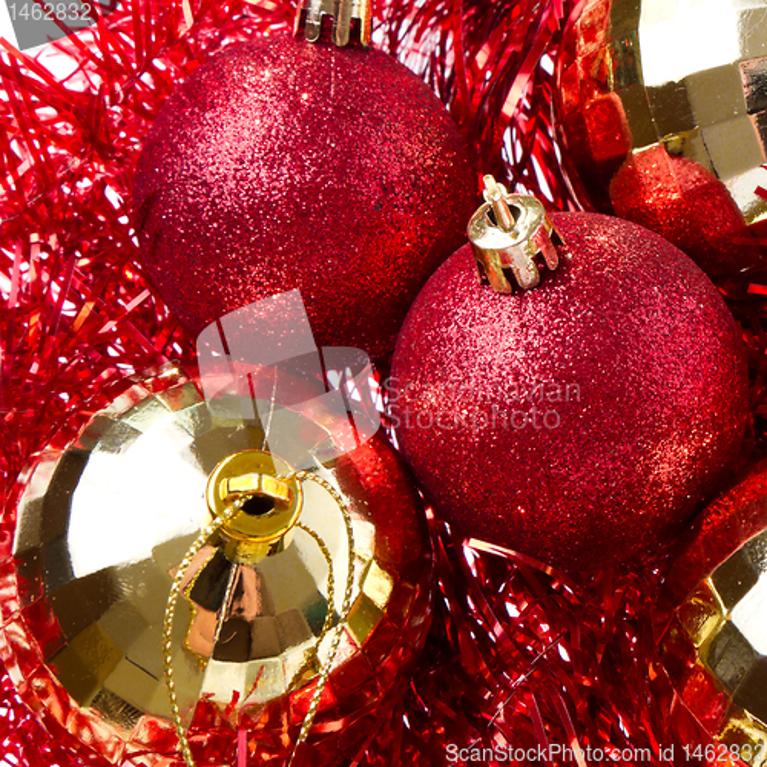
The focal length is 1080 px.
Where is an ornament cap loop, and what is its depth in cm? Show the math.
Pixel: (511, 238)
Edge pixels: (491, 177), (522, 287)
Size in the image = √((522 - 491)² + (287 - 177)²) = 114 px
Actual size ≈ 1.9 cm
Distance from the camera = focal length · actual size / size in the image = 1080 · 1.9 / 114 = 18.0 cm
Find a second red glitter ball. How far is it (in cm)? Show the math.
Pixel: (569, 385)
Edge pixels: (490, 180), (649, 551)
Size in the image = √((649 - 490)² + (551 - 180)²) = 404 px
Actual size ≈ 6.8 cm
Distance from the camera = focal length · actual size / size in the image = 1080 · 6.8 / 404 = 18.2 cm
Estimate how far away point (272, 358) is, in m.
0.210
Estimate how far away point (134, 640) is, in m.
0.178
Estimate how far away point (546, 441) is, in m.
0.179
